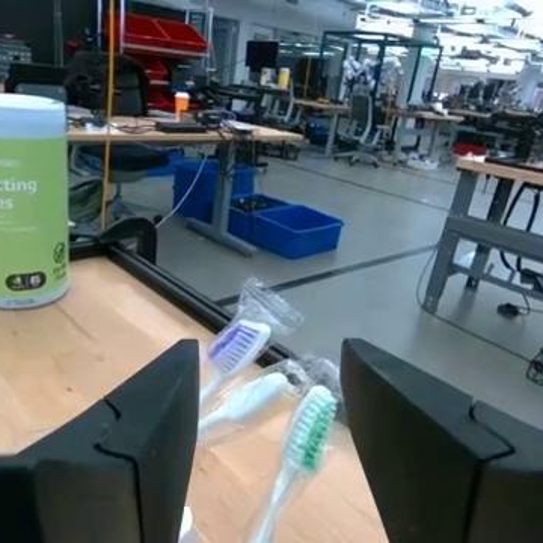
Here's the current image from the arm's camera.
(1) How far is it, along the gripper's heading, from the fingertips to the brush heads at (258, 383) (mm)? Leave out the unit.
Solution: 81
(2) Is the arm lined up on the brush heads at (258, 383), give or take 30 millimeters? (yes/no)
Solution: No
